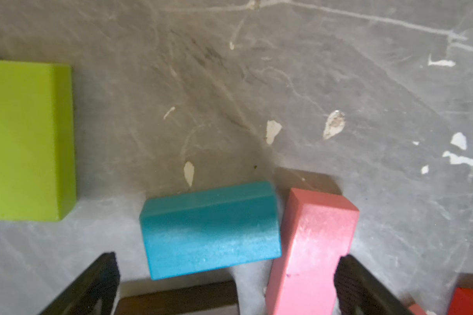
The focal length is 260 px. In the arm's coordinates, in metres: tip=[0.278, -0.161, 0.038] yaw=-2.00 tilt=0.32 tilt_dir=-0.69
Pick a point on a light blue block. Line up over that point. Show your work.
Light blue block: pixel (208, 230)
Going straight down, the gripper lands at: (218, 236)
Error right in the image ≈ -0.004 m
Error up in the image ≈ 0.002 m
Image right, in the arm's axes = (cos(yaw), sin(yaw)) = (cos(-2.00), sin(-2.00)) = (-0.416, -0.909)
Image up, in the arm's axes = (-sin(yaw), cos(yaw)) = (0.909, -0.416)
Move = error right × image right + error up × image up = -0.004 × (-0.416, -0.909) + 0.002 × (0.909, -0.416) = (0.003, 0.003) m
Goal = tip + move = (0.278, -0.161) + (0.003, 0.003) = (0.281, -0.158) m
Distance to move = √(0.003² + 0.003²) = 0.004 m
Lined up before the move (within 0.02 m)? 0.004 < 0.02, so yes
